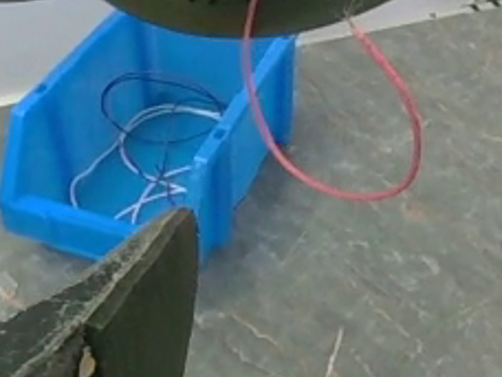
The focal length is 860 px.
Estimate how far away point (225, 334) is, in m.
0.610
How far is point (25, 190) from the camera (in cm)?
62.8
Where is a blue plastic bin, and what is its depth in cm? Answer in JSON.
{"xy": [58, 131], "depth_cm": 65.6}
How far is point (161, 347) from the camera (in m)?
0.119
